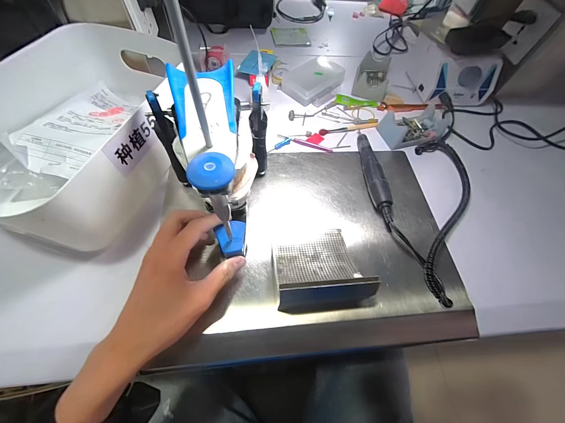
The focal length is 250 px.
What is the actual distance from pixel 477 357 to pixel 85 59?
1568mm

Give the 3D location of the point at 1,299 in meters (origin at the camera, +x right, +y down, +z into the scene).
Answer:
(-0.354, 0.111, 0.310)

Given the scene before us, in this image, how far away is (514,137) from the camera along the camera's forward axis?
506 mm

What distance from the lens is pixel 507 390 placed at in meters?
0.972

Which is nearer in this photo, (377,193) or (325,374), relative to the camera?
(377,193)

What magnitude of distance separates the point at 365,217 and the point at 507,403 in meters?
1.199

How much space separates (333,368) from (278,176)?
1.373 feet

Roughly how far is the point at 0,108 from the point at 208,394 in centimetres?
52.8

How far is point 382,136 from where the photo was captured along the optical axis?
461 mm

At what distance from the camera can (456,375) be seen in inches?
39.27

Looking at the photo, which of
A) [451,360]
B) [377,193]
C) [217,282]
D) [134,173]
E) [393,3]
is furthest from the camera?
[451,360]

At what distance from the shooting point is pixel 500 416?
934 mm

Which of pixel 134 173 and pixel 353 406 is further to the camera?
pixel 353 406

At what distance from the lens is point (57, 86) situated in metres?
0.368

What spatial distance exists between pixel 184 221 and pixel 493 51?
619 millimetres

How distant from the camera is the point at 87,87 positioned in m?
0.403

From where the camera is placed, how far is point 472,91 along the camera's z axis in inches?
20.15

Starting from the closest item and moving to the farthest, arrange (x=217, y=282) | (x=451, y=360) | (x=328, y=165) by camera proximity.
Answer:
(x=217, y=282) → (x=328, y=165) → (x=451, y=360)

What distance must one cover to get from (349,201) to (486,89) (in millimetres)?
421

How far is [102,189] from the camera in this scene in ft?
0.870

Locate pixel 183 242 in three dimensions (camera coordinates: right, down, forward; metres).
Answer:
(-0.101, 0.031, 0.252)

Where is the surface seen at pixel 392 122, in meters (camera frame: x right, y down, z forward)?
(0.196, -0.158, 0.438)

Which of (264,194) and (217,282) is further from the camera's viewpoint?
(264,194)
